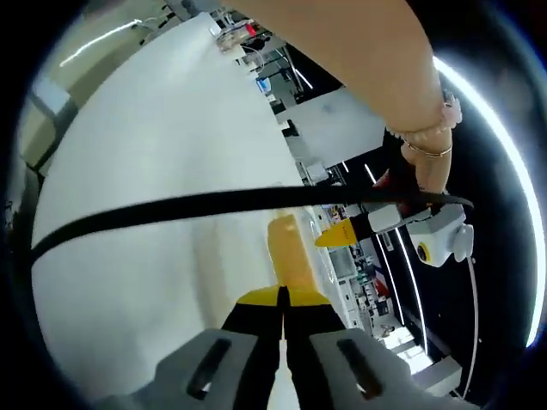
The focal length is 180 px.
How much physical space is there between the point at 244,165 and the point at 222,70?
1.280 feet

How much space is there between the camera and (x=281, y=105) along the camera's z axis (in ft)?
11.592

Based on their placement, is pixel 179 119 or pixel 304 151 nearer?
pixel 179 119

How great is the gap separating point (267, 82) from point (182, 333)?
5.688 feet

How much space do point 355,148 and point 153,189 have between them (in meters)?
3.778

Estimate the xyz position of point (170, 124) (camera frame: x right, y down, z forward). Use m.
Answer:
(-0.108, -0.084, 0.153)

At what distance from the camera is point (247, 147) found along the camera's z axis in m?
0.375

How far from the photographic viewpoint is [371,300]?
4.027 m

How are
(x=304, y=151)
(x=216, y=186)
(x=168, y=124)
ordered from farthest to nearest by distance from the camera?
(x=304, y=151), (x=216, y=186), (x=168, y=124)

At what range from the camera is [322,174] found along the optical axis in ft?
9.024

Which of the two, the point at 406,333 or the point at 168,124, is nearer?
the point at 168,124

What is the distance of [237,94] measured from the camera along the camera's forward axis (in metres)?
0.504

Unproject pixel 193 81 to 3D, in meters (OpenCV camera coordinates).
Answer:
(-0.139, -0.208, 0.231)

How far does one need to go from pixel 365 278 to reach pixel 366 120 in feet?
13.289

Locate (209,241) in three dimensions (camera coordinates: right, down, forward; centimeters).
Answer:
(-5.7, 3.2, 15.3)

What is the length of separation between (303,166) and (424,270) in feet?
12.573

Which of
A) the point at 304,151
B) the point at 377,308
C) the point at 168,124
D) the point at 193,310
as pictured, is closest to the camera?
the point at 193,310

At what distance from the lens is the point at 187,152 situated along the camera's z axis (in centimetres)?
17.0

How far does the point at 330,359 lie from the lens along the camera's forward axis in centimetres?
4.0

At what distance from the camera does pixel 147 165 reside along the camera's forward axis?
112mm

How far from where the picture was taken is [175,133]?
15.7 cm

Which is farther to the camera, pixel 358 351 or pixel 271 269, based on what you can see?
pixel 271 269

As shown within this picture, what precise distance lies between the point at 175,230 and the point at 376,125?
364.6 cm
